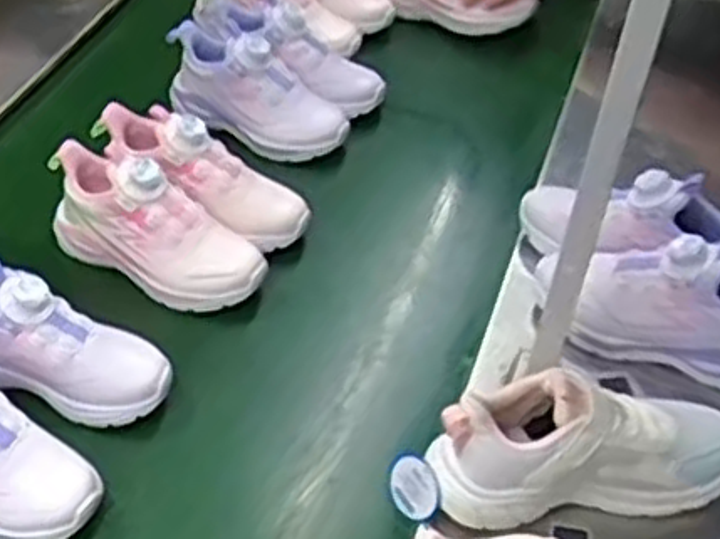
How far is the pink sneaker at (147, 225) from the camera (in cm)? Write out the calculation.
Opposite edges: (53, 156), (267, 270)
Real size across the line of sight: about 22.3 cm
Size in pixels = sqrt((267 - 53)^2 + (270 - 156)^2) = 242 px
Focal length: about 1040 px
Distance from the camera = focal length * real size / size in pixels = 1040 * 22.3 / 242 = 95.8 cm
